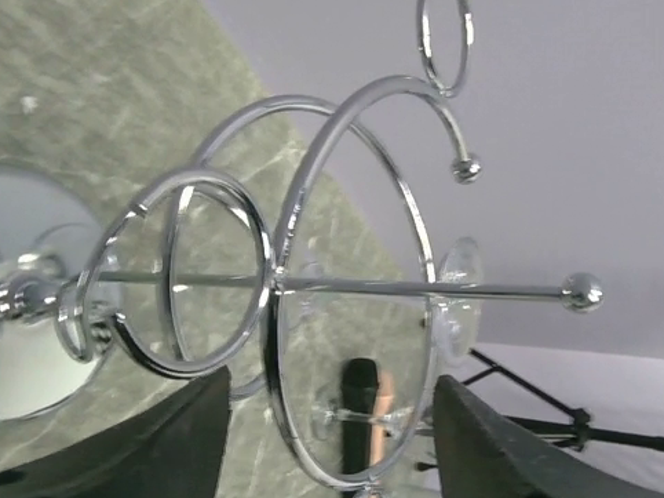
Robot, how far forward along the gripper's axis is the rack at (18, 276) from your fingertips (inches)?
about 5.3 inches

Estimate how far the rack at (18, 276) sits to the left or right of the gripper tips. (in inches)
left: 7.5 inches

